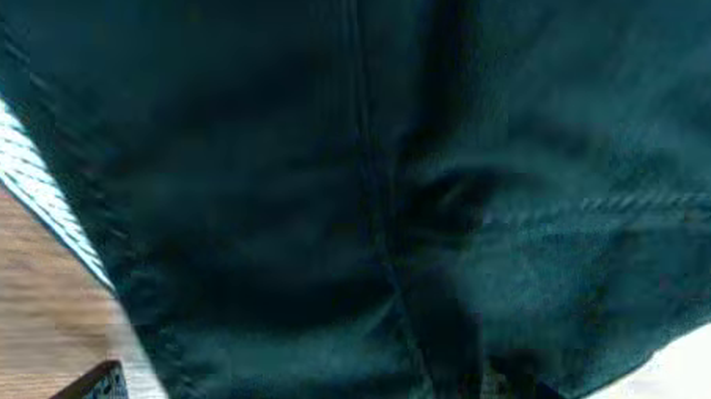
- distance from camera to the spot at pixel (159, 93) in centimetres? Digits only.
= 6.7
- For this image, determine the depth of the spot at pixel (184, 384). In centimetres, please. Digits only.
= 10.4
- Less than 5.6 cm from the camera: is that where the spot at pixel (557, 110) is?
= No
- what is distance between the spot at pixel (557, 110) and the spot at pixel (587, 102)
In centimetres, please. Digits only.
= 0.7
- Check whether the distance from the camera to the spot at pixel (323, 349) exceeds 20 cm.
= No
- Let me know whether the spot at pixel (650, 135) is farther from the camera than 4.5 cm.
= Yes
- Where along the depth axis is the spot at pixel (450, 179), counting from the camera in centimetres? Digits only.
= 9.5
